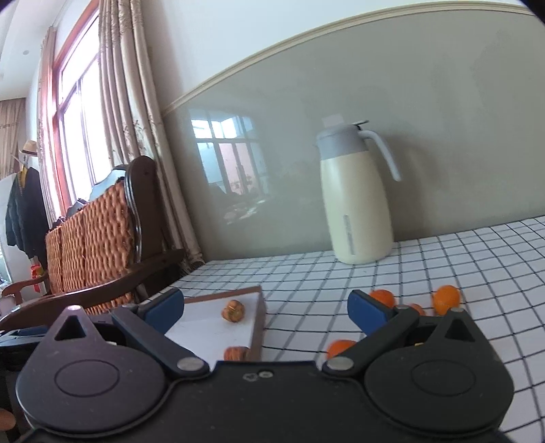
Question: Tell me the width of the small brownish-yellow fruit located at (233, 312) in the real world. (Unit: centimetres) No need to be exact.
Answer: Somewhere near 3 cm.

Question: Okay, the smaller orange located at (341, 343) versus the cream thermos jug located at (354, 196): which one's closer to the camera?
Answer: The smaller orange sits closer.

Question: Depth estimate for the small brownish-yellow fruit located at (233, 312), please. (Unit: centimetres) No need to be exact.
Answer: 38 cm or so.

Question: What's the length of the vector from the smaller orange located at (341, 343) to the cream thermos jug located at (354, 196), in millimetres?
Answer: The distance is about 296 mm.

